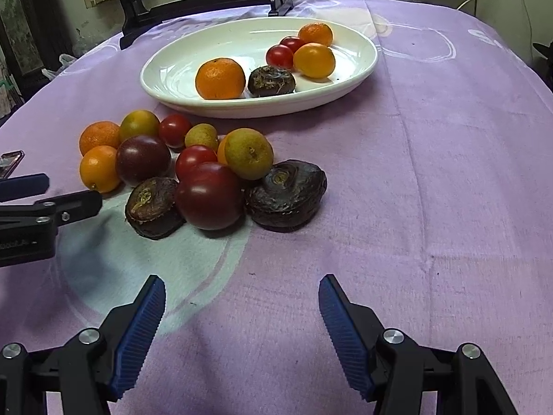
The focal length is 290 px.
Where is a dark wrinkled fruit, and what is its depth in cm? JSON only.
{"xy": [283, 201], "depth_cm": 14.9}
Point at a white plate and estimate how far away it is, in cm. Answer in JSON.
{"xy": [167, 76], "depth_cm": 29.9}
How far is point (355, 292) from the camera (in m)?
0.129
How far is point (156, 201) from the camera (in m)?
0.168
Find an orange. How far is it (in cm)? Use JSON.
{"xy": [221, 79], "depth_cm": 22.4}
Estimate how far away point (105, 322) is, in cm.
8.1
